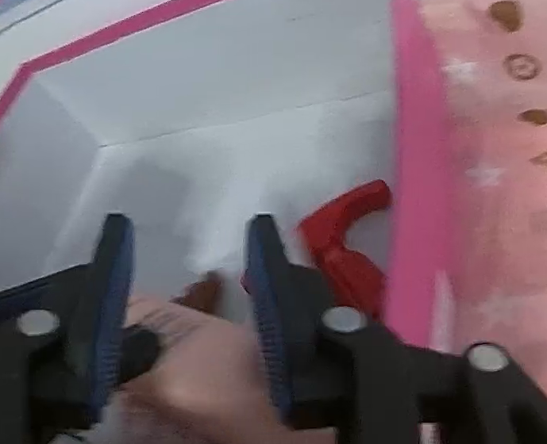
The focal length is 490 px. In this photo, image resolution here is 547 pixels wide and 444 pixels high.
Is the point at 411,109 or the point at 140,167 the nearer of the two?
the point at 411,109

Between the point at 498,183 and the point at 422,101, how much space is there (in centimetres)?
8.9

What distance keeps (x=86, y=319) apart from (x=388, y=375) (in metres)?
0.053

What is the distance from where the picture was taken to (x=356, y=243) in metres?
0.242

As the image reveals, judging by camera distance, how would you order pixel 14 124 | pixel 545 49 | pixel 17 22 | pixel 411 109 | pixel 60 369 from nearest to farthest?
pixel 60 369, pixel 411 109, pixel 545 49, pixel 14 124, pixel 17 22

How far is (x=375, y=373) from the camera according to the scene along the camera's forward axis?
0.248 ft

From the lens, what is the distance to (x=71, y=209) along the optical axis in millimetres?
375

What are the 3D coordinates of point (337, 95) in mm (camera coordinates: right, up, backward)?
(41, 79, -303)

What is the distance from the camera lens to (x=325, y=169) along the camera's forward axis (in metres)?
0.283

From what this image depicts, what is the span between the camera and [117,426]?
0.208 metres

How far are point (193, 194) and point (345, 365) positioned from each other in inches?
9.97

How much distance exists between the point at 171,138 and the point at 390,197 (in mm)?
195

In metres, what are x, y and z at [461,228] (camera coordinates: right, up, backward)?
(0.092, -0.007, -0.227)

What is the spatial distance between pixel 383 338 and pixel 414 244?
0.183 ft

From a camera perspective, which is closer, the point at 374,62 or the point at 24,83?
the point at 374,62

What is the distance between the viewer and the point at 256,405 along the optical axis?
15.6cm

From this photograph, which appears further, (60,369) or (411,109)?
(411,109)

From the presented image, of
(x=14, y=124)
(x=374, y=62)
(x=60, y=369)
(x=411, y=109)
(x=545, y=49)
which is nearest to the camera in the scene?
(x=60, y=369)

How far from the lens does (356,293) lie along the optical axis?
20.1 cm

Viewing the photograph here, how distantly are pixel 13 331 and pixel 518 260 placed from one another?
0.659 ft

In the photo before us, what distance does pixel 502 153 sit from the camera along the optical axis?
24.1cm

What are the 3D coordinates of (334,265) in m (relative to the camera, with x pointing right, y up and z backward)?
(0.028, -0.020, -0.223)

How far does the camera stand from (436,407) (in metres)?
0.077
